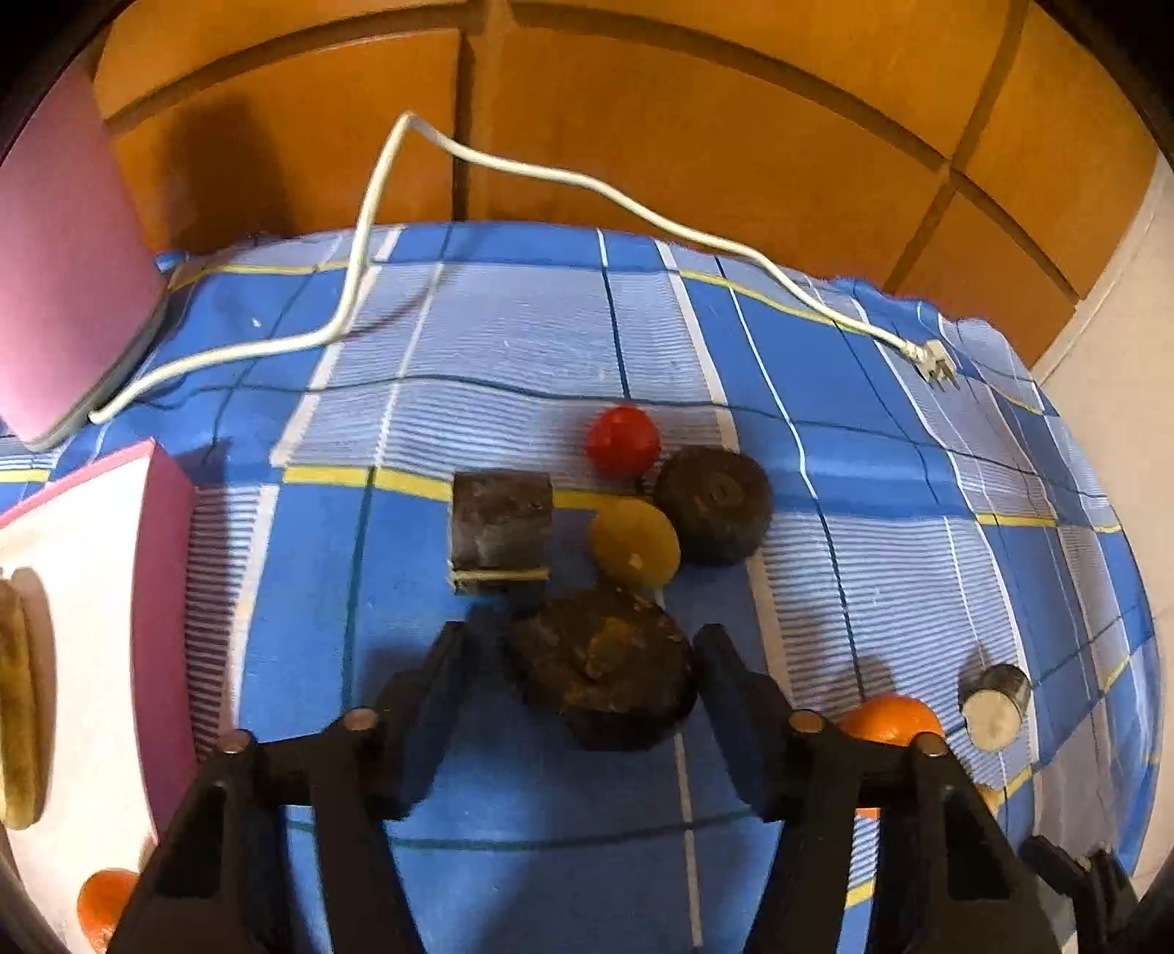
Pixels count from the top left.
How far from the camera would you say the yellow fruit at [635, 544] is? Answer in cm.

12.9

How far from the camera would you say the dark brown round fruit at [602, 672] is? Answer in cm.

10.0

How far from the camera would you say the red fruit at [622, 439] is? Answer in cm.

14.8

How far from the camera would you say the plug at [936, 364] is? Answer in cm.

24.9

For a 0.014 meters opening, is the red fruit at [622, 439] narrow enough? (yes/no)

No.

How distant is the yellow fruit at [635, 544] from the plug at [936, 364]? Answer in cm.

30.2

